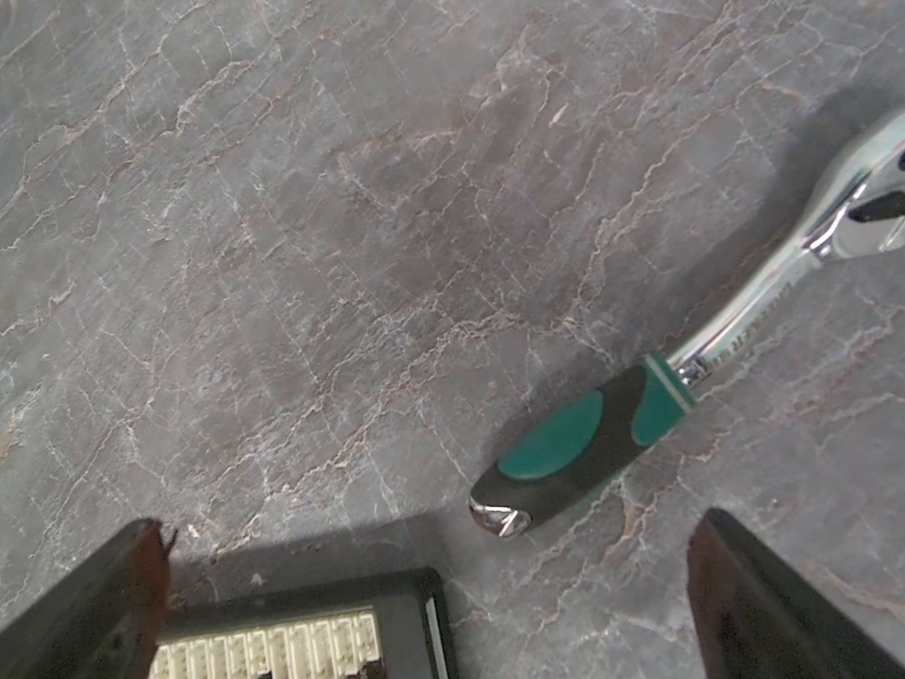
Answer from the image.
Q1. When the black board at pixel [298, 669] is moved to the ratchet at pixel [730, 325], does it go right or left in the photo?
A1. right

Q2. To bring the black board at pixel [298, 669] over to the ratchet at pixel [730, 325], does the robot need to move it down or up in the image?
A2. up

